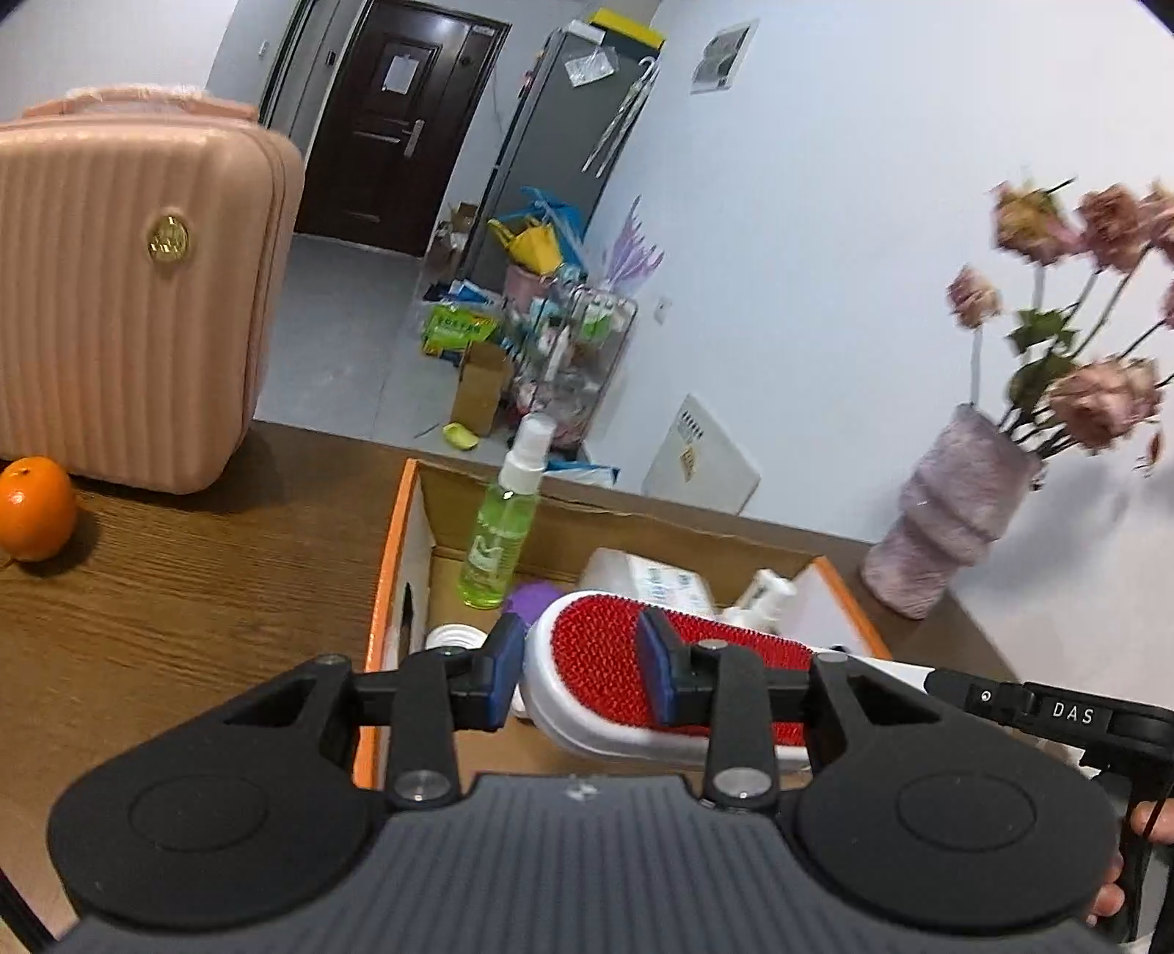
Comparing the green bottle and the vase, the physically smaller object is the green bottle.
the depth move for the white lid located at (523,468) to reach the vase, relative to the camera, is farther
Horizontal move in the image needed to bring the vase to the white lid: left.
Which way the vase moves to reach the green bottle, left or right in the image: left.
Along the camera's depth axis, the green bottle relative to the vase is closer.
